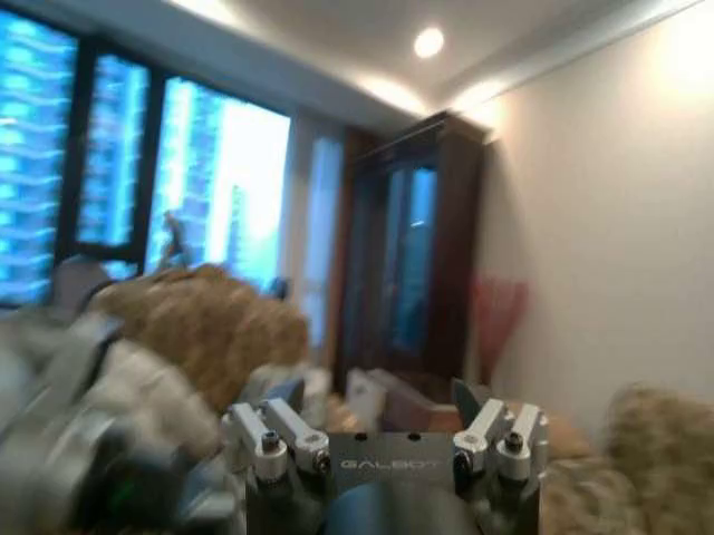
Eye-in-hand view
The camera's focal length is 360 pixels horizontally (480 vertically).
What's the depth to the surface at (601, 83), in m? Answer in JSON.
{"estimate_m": 2.061}
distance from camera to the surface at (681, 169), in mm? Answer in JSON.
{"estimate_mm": 1692}
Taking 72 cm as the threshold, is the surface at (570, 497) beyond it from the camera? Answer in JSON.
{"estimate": true}
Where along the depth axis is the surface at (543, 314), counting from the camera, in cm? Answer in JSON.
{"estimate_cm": 221.9}
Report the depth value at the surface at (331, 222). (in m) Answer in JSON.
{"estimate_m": 4.067}
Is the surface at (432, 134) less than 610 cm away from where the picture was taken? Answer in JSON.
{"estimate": true}
